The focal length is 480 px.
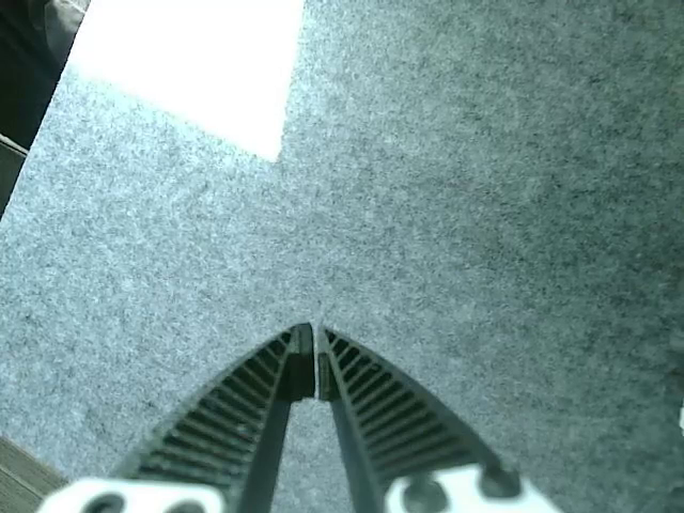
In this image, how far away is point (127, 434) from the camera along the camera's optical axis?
11.01 inches

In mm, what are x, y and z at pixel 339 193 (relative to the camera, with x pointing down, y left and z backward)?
(-31, -4, -260)

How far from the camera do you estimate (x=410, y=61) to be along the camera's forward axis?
0.251 meters

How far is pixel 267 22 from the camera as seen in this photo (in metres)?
0.262

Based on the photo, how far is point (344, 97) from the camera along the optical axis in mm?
257

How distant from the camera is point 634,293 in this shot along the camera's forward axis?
0.793ft

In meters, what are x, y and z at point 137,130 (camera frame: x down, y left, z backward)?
(-0.069, 0.110, -0.276)

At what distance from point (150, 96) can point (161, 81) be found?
1.1cm

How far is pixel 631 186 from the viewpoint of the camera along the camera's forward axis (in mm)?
239

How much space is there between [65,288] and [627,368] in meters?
0.307

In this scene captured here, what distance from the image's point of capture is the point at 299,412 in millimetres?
266

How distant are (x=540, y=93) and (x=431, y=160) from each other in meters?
0.062

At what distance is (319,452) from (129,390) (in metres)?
0.114

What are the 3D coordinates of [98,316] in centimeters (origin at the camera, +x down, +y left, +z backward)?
(3.7, 13.5, -28.1)

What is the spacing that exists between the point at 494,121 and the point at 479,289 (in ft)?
0.281

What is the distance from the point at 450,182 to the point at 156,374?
0.194 metres

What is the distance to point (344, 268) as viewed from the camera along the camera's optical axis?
0.261 metres

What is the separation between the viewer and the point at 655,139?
237mm
